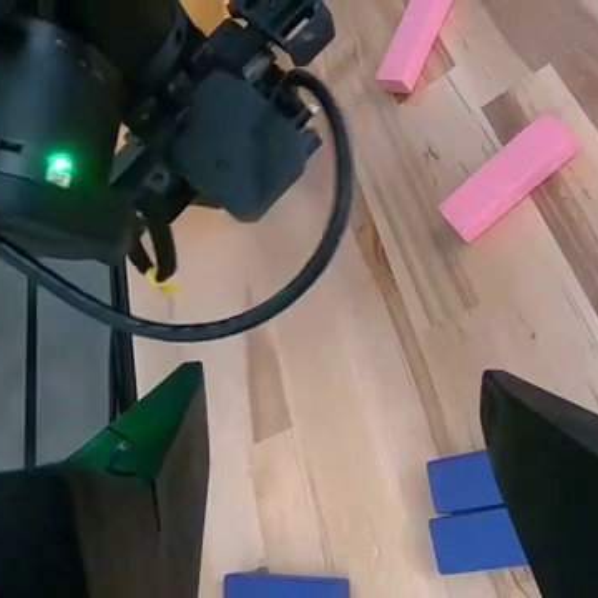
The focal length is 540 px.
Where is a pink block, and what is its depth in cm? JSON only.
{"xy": [542, 148], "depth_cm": 28.0}
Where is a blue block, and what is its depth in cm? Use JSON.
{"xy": [464, 489], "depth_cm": 25.2}
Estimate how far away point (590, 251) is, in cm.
26.6
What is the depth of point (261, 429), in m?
0.343
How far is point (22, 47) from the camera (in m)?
0.167
